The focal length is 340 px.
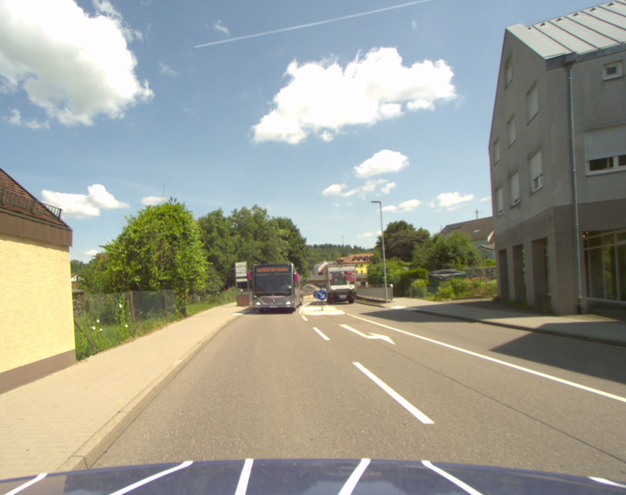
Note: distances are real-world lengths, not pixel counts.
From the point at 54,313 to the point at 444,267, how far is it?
38.9 m

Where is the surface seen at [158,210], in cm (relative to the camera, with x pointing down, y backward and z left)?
(-185, -1598, 764)

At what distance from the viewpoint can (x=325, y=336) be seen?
11416mm

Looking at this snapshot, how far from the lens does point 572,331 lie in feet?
35.8

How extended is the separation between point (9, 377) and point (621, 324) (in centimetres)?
1514

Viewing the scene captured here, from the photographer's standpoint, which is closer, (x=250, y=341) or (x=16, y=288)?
(x=16, y=288)

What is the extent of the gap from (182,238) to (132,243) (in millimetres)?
2299

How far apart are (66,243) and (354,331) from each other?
9.66 metres

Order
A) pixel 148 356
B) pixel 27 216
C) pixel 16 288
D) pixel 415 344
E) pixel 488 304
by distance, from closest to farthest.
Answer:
1. pixel 16 288
2. pixel 27 216
3. pixel 148 356
4. pixel 415 344
5. pixel 488 304

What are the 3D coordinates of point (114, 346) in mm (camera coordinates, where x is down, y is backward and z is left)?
(2597, -8126, 5288)

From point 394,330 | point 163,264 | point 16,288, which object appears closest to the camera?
point 16,288

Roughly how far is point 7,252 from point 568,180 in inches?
621

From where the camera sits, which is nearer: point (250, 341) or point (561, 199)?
point (250, 341)

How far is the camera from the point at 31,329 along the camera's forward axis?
462cm

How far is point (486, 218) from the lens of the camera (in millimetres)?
76664

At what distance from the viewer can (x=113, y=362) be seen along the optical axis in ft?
21.0

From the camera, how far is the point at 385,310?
22762mm

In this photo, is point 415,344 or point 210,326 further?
point 210,326

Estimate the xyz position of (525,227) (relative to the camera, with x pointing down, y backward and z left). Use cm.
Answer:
(-73, -1684, -868)

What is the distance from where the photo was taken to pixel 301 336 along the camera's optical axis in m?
11.2

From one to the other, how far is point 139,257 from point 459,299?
800 inches

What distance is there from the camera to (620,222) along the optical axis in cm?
1311

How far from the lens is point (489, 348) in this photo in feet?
30.4
